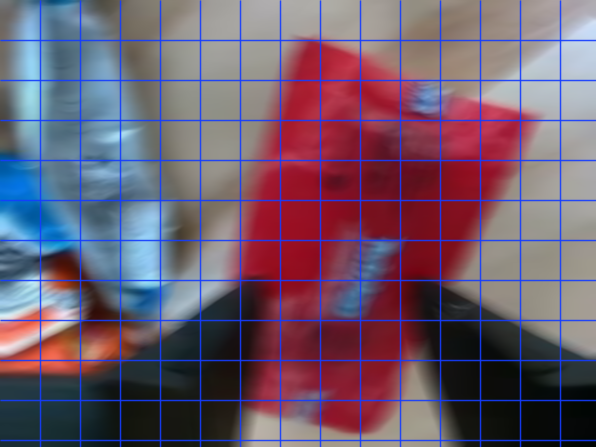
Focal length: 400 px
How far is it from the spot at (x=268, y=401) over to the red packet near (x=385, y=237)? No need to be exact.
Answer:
My estimate is 64 mm.
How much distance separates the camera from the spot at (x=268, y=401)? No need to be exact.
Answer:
I'd say 124 mm.
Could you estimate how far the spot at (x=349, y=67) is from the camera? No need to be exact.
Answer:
Maybe 90 mm.
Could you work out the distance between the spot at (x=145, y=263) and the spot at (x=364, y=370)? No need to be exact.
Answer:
approx 69 mm
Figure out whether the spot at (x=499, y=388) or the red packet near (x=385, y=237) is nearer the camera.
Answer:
The spot at (x=499, y=388), it seems.
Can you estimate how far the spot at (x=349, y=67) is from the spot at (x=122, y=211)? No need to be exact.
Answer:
65 mm
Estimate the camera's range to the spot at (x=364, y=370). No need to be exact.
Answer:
I'd say 119 mm.
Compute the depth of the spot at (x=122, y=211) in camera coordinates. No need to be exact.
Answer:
Roughly 102 mm from the viewpoint.
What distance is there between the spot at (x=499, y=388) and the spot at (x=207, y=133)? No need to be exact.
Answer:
That's roughly 85 mm.
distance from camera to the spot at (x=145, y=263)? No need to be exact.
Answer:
I'd say 104 mm.
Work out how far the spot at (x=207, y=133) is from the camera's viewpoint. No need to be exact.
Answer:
Its depth is about 103 mm.
